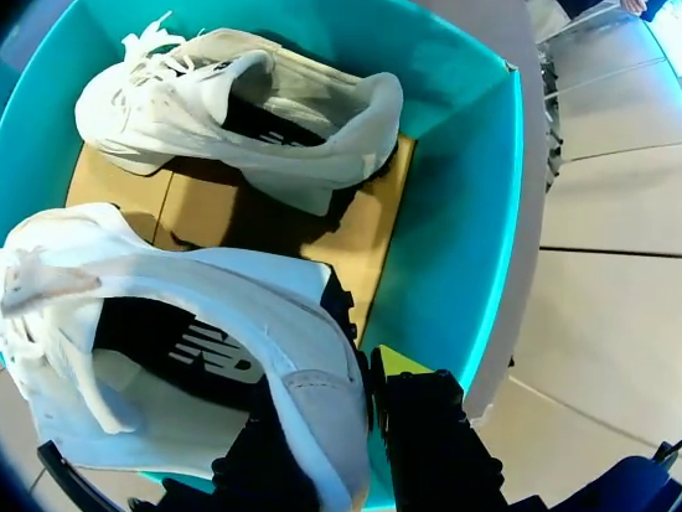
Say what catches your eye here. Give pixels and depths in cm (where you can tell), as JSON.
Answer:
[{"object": "held shoe", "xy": [164, 353]}, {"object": "box", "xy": [460, 191], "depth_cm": 15.3}]

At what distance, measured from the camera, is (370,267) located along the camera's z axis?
9.33 inches

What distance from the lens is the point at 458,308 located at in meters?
0.13

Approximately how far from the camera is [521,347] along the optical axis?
1.09 metres

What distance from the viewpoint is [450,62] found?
0.12 m

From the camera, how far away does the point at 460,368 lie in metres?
0.11

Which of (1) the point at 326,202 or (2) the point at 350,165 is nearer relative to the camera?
(2) the point at 350,165

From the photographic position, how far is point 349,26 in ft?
0.39

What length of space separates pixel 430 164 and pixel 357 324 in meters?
0.16

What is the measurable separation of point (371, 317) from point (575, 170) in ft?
5.55

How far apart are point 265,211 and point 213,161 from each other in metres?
0.07

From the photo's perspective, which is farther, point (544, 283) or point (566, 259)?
point (544, 283)

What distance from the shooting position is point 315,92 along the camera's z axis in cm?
15.4

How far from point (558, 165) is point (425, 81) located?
5.905 feet

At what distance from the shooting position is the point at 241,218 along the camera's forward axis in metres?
0.21

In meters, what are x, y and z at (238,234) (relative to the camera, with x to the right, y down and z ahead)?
(-0.087, -0.017, 0.211)

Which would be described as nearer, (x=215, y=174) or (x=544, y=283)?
(x=215, y=174)

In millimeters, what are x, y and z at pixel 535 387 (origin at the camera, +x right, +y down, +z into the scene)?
(986, 700, 954)
